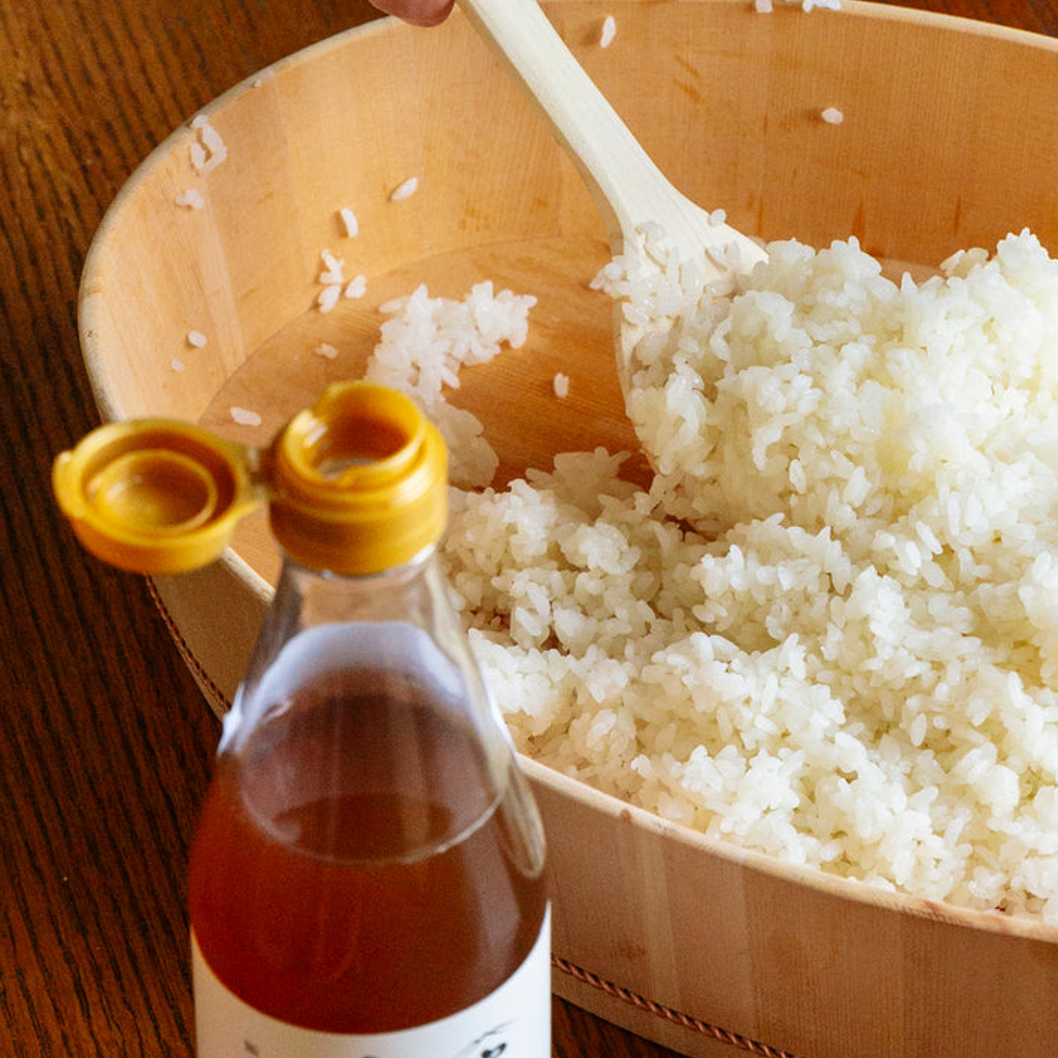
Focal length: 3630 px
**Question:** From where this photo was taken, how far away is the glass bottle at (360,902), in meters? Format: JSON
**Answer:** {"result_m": 0.643}

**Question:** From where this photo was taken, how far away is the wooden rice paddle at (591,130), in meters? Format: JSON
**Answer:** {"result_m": 0.902}

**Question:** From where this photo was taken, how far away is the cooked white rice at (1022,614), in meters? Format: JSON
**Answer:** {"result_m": 0.790}

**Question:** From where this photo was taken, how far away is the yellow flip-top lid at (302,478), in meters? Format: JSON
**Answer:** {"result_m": 0.579}

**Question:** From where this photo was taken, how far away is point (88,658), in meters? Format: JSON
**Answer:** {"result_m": 0.842}

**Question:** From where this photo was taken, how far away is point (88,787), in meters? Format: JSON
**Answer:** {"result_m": 0.813}

